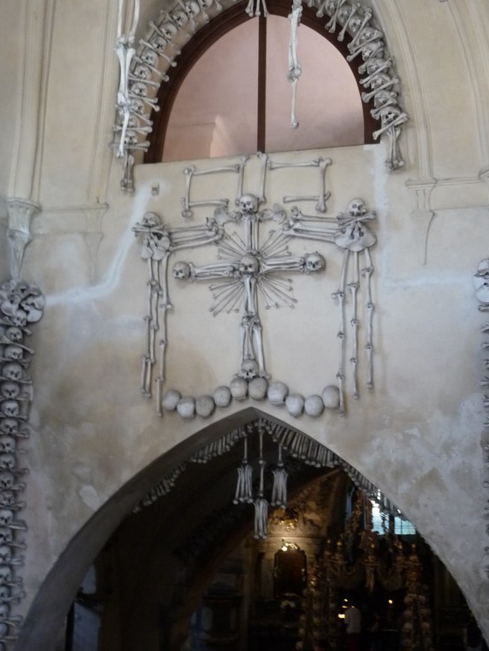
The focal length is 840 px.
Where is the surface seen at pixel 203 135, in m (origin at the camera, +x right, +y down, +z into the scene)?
(-0.24, -1.12, 4.97)

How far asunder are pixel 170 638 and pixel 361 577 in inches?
276

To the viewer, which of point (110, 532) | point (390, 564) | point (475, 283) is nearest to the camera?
point (475, 283)

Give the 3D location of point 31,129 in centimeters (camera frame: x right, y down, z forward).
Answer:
(-118, -109, 473)

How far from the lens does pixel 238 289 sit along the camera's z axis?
4342 millimetres

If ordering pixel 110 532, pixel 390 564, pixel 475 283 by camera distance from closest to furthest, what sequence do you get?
1. pixel 475 283
2. pixel 110 532
3. pixel 390 564

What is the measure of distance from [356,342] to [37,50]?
7.87 ft

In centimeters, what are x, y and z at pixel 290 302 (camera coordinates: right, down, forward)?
(24, -11, 426)

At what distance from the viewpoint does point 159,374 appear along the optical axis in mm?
4346

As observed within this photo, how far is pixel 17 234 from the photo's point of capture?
4615 millimetres

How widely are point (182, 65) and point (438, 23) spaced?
5.13 ft

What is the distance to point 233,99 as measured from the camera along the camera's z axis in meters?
4.94

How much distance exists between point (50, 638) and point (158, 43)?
3.37 m

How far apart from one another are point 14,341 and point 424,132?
2.37m

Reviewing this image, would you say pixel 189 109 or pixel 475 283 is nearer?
pixel 475 283

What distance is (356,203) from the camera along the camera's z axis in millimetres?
4199

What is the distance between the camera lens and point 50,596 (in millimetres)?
4350

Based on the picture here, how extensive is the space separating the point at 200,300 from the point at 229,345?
305 millimetres

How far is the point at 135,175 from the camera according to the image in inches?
184

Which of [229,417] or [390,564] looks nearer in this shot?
[229,417]

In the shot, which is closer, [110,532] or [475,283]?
[475,283]

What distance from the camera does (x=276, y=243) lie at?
4.32 metres

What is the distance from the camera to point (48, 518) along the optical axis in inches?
169
